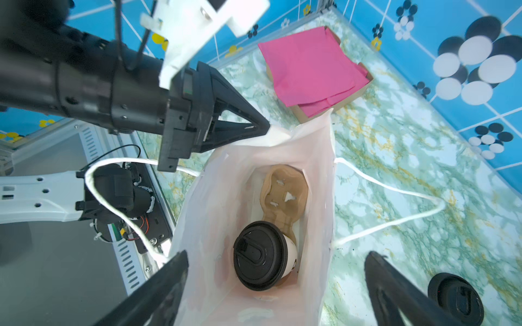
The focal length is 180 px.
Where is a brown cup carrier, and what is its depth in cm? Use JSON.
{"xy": [285, 186], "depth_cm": 40.7}
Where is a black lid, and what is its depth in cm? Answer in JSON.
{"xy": [260, 245], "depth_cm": 27.4}
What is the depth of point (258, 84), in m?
0.53
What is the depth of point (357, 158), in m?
0.46
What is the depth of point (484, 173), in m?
0.45
